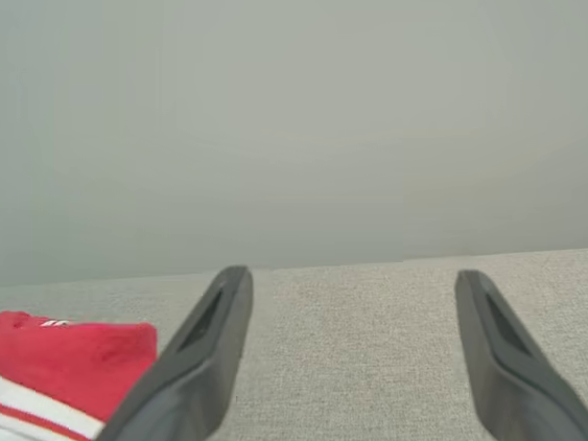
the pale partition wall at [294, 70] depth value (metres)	0.590
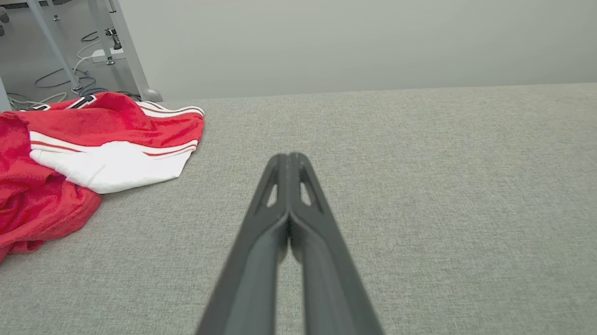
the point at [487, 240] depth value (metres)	0.258
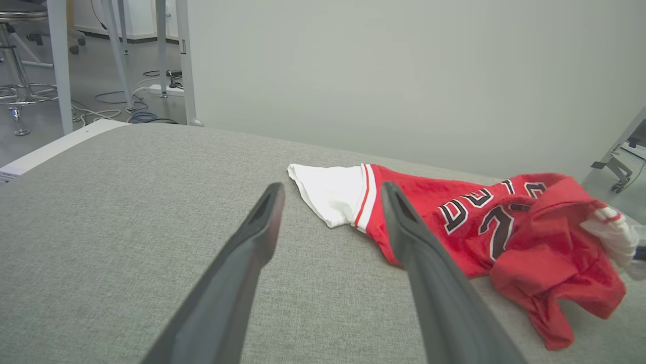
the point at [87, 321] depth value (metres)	0.165
